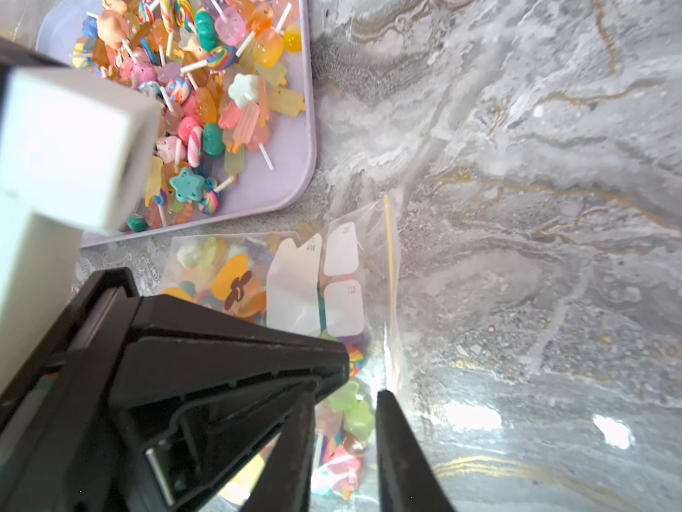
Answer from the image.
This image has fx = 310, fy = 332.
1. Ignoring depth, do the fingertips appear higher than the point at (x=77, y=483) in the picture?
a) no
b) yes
b) yes
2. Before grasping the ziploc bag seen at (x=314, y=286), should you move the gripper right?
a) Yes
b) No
b) No
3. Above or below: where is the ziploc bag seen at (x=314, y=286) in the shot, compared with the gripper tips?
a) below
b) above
b) above
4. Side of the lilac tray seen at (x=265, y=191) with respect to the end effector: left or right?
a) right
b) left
b) left
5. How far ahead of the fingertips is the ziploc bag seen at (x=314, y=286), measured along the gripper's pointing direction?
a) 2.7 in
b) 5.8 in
a) 2.7 in
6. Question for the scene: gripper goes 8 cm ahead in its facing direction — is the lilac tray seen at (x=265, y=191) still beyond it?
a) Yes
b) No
a) Yes
